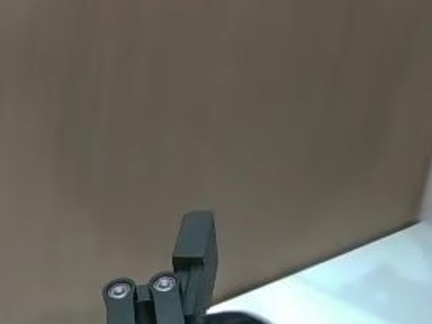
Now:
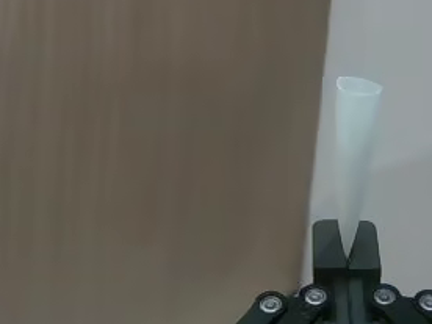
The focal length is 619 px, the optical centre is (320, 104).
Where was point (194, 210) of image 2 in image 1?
[335, 118]
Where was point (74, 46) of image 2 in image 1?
out of view
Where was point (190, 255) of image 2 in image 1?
[324, 159]
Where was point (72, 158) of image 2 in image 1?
[247, 42]
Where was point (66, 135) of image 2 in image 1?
[245, 20]
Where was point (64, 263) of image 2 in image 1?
[226, 132]
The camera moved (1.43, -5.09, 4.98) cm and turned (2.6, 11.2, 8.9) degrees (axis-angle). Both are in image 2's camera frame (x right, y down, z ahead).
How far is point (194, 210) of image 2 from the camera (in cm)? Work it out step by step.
Match in image 1: (335, 118)
Lens distortion: small
With the camera's turn undone = (335, 118) rotated by (-2.6, -11.2, -8.9) degrees = (218, 154)
Shift in y = 154 - 210 = -56 px
Pixels from centre = 154 - 104 = 50 px
Depth = (focal length · move down - pixels from centre · move ahead) / shift = (619 · (-5.09) - 50 · 4.98) / (-56) = (-3150.71 - 249) / (-56) = -3399.71 / (-56) = 60.7 cm
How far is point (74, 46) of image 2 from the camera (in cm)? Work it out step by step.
Match in image 1: out of view, so can't triangulate
Depth ≈ 43.8 cm
